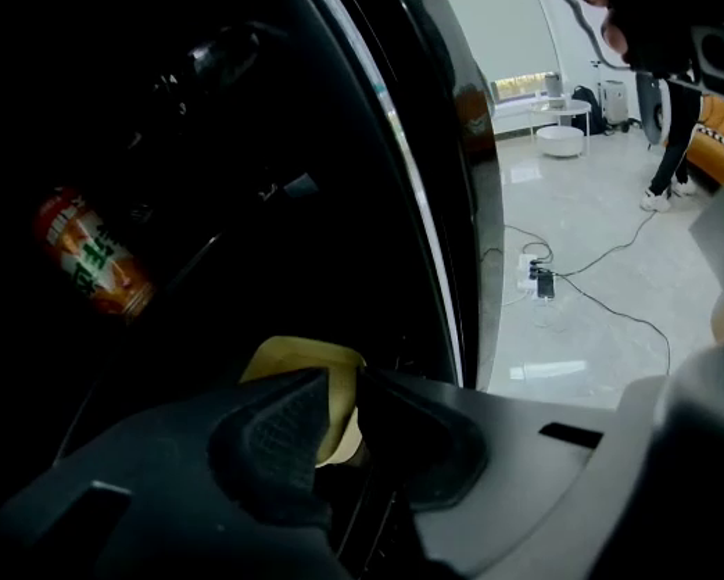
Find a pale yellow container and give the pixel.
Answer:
(303, 365)

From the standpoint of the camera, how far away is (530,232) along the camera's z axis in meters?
1.108

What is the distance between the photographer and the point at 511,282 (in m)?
1.042

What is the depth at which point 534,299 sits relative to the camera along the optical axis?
3.001ft

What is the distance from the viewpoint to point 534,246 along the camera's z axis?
105.3 centimetres

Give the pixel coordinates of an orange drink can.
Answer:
(92, 256)

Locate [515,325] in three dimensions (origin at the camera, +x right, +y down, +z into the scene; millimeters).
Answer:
(737, 182, 912)

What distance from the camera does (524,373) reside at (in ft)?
2.545

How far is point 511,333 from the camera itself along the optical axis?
2.966ft

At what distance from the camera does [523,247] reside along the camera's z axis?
109.3 centimetres

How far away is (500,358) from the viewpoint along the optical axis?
86.8 cm
